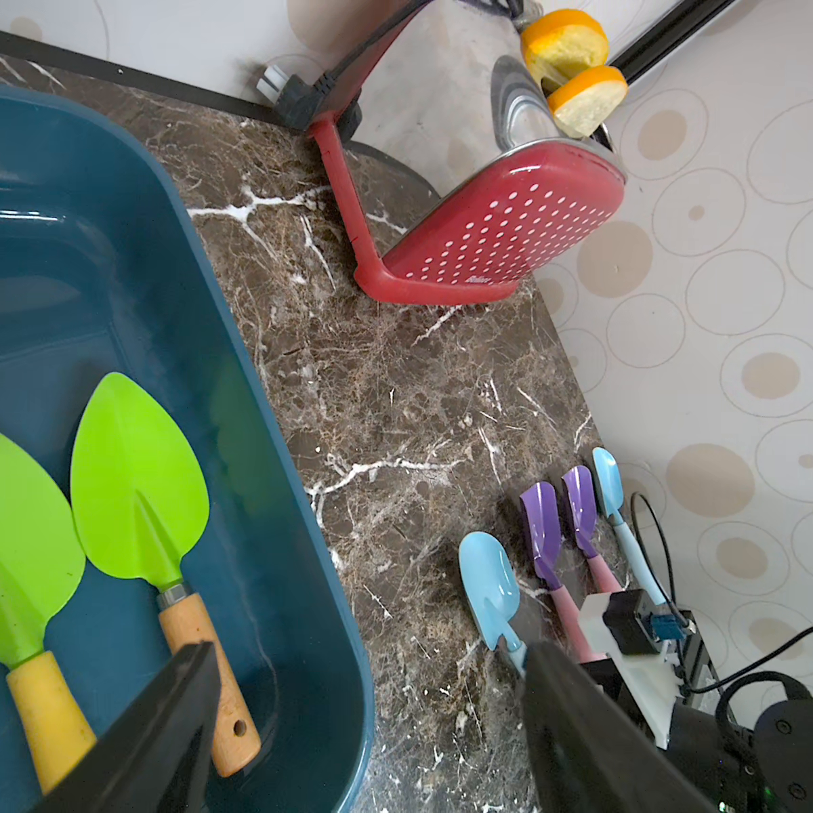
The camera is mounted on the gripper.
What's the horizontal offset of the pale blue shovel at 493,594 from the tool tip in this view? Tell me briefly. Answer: Approximately 4.5 in to the right.
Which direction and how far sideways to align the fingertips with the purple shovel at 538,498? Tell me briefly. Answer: Best guess: 7.2 in to the right.
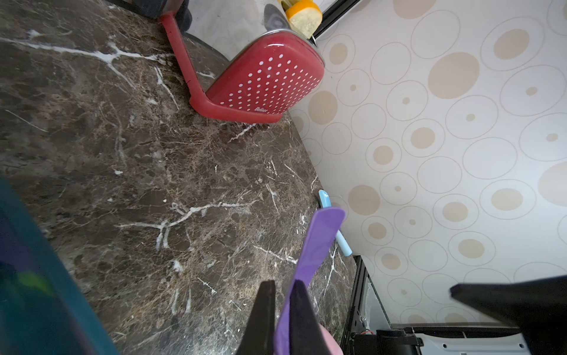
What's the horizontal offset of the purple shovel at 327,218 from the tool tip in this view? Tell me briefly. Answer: Approximately 0.8 in to the right.
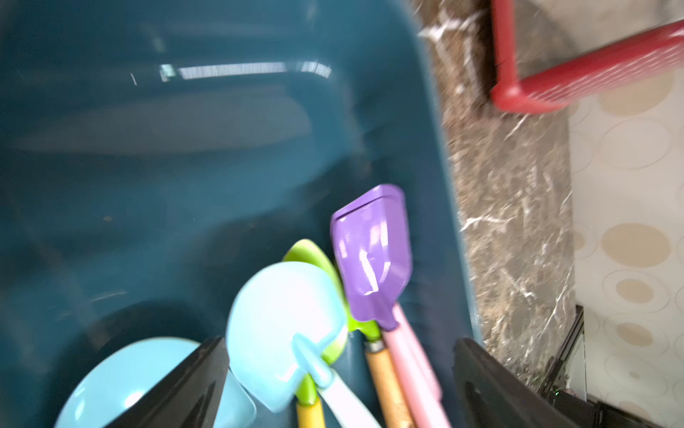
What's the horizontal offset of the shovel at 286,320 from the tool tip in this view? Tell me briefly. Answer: Approximately 1.3 in to the left.
